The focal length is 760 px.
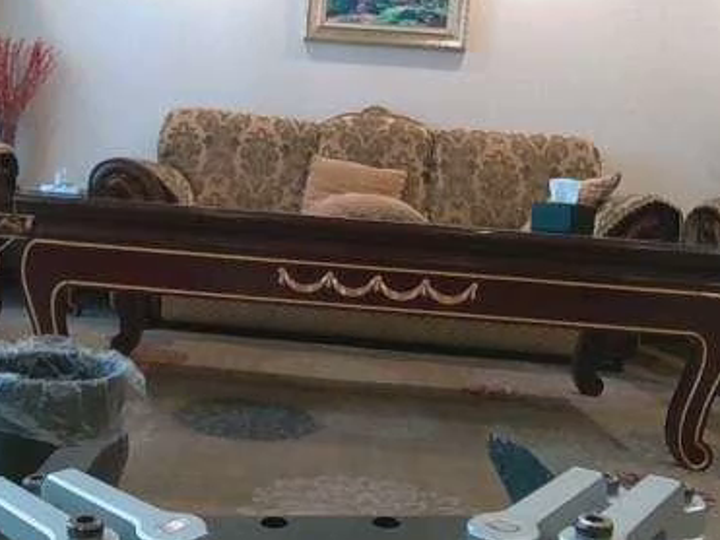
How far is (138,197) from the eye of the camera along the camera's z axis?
9.579ft

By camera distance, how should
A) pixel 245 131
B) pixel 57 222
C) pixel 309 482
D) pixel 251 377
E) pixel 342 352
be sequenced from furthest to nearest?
1. pixel 245 131
2. pixel 342 352
3. pixel 251 377
4. pixel 57 222
5. pixel 309 482

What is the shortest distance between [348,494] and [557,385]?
54.91 inches

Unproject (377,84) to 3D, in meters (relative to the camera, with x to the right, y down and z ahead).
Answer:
(0.079, -0.932, 3.862)

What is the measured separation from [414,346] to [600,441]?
1.118 metres

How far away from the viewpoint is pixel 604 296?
1795mm

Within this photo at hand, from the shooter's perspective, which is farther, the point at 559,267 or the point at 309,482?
the point at 559,267

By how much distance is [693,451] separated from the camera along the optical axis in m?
1.837

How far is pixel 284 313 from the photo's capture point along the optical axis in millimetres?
2906

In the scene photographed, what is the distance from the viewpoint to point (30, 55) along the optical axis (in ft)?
12.172

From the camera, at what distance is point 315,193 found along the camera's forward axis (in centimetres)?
345.8

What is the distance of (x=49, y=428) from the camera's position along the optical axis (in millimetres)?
1031

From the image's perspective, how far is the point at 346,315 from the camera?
298.3cm

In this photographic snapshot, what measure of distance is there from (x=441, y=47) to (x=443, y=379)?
1955mm

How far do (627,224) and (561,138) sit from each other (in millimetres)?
815

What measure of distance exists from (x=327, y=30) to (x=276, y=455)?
2718 millimetres

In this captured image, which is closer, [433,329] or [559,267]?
[559,267]

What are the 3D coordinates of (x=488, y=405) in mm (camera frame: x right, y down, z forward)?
(366, 393, 2265)

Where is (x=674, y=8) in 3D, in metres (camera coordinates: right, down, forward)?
(1.519, -1.274, 3.887)

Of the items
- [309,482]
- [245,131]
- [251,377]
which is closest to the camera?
[309,482]

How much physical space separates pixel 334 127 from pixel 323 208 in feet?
2.432

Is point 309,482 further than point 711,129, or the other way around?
point 711,129

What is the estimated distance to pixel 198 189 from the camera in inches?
138.01
